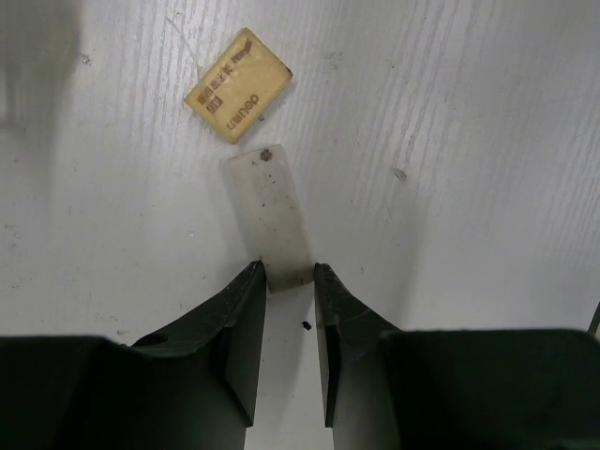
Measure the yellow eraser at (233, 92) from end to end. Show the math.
Real size ≈ 3.2 cm
Edges: (208, 122), (270, 50)
Apparent size = √((270 - 208)² + (122 - 50)²) = 95 px
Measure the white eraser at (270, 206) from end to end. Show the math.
Real size ≈ 5.8 cm
Edges: (254, 150), (293, 287)
Apparent size = √((293 - 254)² + (287 - 150)²) = 142 px
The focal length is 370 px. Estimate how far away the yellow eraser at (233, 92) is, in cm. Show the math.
Distance = focal length · real size / apparent size = 370 · 3.2 / 95 = 12.5 cm
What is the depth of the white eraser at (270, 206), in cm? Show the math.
Distance = focal length · real size / apparent size = 370 · 5.8 / 142 = 15.1 cm
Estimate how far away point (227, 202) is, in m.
0.144
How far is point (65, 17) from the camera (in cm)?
12.3
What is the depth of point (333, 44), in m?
0.135
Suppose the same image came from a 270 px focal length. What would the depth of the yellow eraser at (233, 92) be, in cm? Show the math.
Distance = focal length · real size / apparent size = 270 · 3.2 / 95 = 9.1 cm
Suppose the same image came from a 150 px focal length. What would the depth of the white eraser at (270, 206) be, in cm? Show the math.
Distance = focal length · real size / apparent size = 150 · 5.8 / 142 = 6.1 cm
